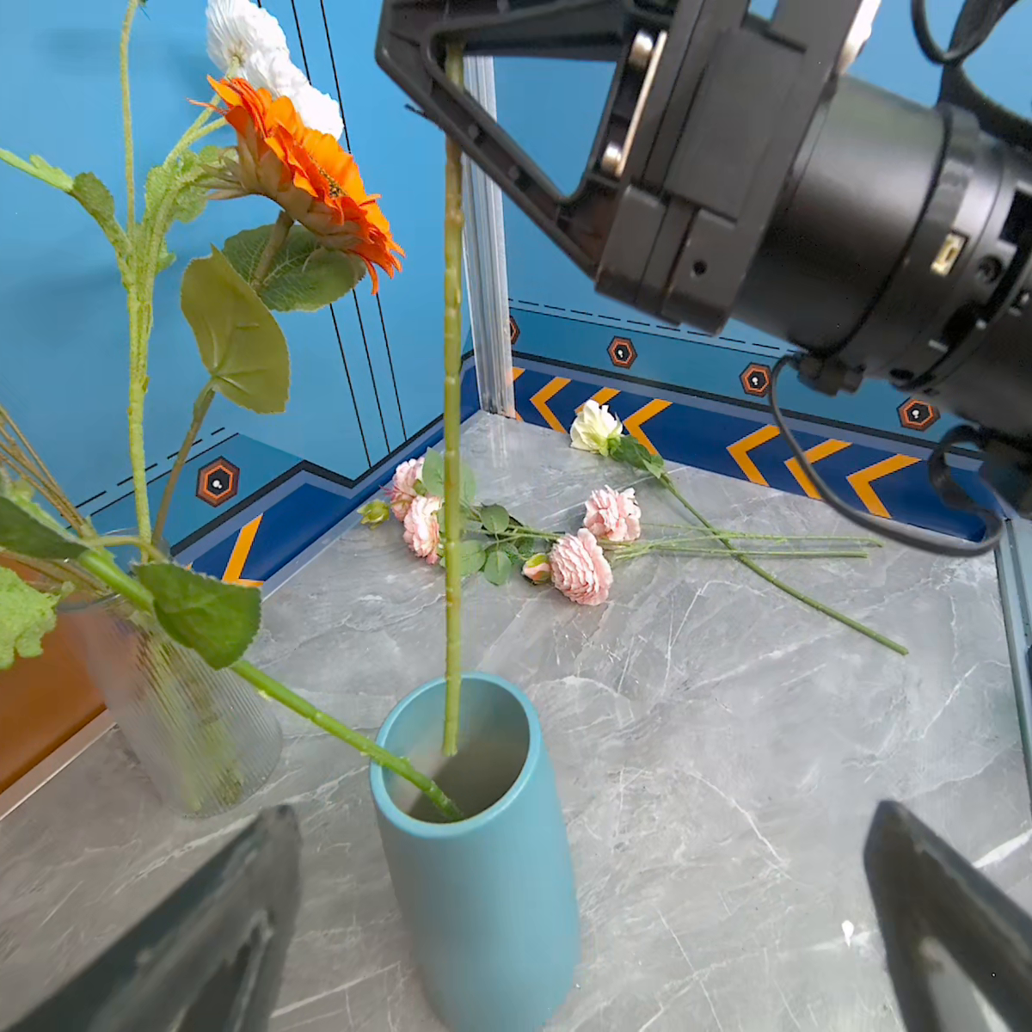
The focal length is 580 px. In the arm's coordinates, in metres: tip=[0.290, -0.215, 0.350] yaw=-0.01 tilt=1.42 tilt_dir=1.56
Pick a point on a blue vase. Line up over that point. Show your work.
Blue vase: at (478, 872)
Where the gripper would land: below the image
Gap right in the image ≈ -0.042 m
Gap up in the image ≈ 0.064 m
Image right, in the arm's axes = (cos(yaw), sin(yaw)) = (cos(-0.01), sin(-0.01)) = (1.000, -0.010)
Image up, in the arm's axes = (-sin(yaw), cos(yaw)) = (0.010, 1.000)
Move = gap right · image right + gap up · image up = -0.042 · (1.000, -0.010) + 0.064 · (0.010, 1.000) = (-0.041, 0.064) m
New position = tip + move = (0.290, -0.215) + (-0.041, 0.064) = (0.249, -0.151) m
Distance to move = √((-0.041)² + 0.064²) = 0.076 m
Already lined up (within 0.02 m)? 0.076 ≥ 0.02, so no
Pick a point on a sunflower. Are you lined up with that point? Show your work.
Sunflower: at (289, 166)
Where the gripper would land: below the image
Gap right in the image ≈ -0.136 m
Gap up in the image ≈ 0.264 m
Image right, in the arm's axes = (cos(yaw), sin(yaw)) = (cos(-0.01), sin(-0.01)) = (1.000, -0.010)
Image up, in the arm's axes = (-sin(yaw), cos(yaw)) = (0.010, 1.000)
Move = gap right · image right + gap up · image up = -0.136 · (1.000, -0.010) + 0.264 · (0.010, 1.000) = (-0.133, 0.265) m
New position = tip + move = (0.290, -0.215) + (-0.133, 0.265) = (0.157, 0.050) m
Distance to move = √((-0.133)² + 0.265²) = 0.297 m
Lined up (within 0.02 m)? 0.297 ≥ 0.02, so no
